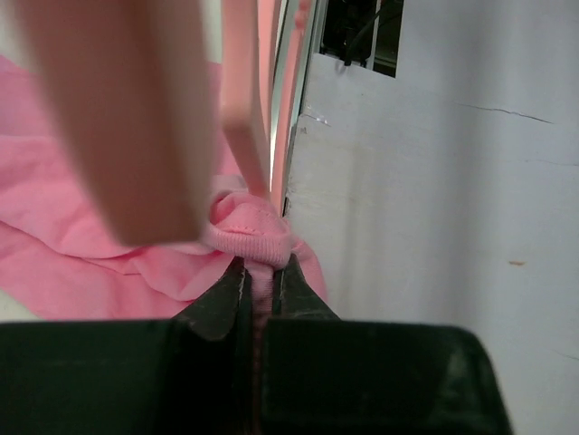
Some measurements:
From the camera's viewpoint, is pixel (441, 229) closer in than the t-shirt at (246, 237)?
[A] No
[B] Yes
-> A
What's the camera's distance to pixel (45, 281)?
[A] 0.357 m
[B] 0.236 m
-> A
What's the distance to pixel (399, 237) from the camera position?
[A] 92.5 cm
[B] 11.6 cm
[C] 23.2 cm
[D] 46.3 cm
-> D
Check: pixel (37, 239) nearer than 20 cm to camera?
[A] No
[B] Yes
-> A
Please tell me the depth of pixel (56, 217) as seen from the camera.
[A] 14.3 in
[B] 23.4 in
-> A
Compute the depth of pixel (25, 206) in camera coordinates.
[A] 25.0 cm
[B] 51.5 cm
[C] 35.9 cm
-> C
